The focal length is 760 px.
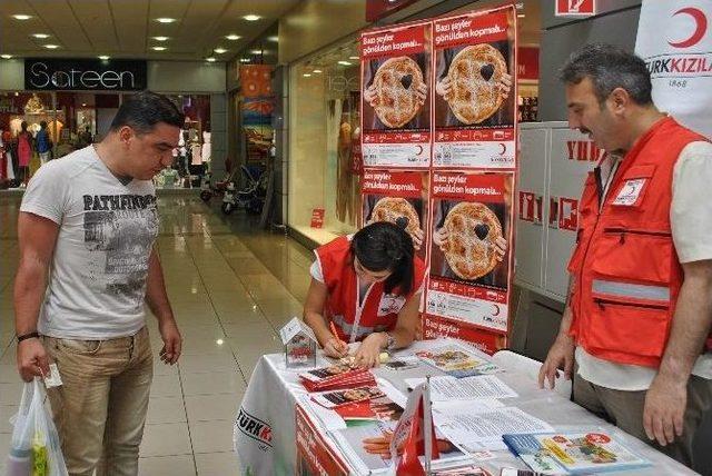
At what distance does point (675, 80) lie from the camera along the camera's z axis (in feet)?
7.89

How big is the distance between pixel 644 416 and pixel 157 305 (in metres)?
1.68

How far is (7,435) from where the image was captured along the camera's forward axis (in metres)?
3.70

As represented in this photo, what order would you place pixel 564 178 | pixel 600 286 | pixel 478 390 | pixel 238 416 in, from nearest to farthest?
1. pixel 600 286
2. pixel 478 390
3. pixel 238 416
4. pixel 564 178

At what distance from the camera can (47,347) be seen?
2.31 metres

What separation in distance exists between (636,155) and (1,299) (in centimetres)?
647

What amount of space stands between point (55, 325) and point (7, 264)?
23.7ft

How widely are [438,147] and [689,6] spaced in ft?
5.51

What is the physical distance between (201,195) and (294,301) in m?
11.6

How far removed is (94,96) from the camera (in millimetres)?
21281

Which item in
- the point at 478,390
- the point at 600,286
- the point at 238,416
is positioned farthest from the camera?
the point at 238,416

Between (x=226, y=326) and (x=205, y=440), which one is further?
(x=226, y=326)

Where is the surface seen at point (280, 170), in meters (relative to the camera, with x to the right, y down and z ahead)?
(-1.18, -1.06, 11.90)

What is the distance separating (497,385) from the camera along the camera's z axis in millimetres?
2264

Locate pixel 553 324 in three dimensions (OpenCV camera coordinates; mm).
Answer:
(965, 422, 3697)

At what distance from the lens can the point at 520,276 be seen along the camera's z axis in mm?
3766

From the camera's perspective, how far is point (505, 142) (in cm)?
355

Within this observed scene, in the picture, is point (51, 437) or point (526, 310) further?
point (526, 310)

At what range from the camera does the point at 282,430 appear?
93.4 inches

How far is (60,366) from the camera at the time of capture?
229cm

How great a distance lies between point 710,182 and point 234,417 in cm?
295

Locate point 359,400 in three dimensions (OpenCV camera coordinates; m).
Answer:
(0.01, 0.45, 2.11)

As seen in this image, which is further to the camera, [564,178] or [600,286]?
[564,178]
